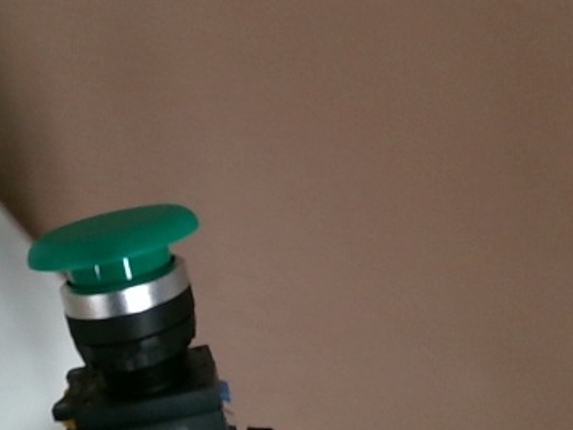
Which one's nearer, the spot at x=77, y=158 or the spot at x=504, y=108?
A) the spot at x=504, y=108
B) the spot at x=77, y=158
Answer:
B
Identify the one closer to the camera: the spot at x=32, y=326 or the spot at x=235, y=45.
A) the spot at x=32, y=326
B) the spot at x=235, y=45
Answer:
A
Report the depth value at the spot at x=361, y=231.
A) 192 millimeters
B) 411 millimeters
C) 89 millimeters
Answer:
B
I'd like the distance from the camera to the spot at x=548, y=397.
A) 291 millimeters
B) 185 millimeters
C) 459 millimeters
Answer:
C
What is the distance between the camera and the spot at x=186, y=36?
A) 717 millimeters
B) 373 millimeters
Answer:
B
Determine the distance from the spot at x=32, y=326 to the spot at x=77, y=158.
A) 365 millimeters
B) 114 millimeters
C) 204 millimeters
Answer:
B
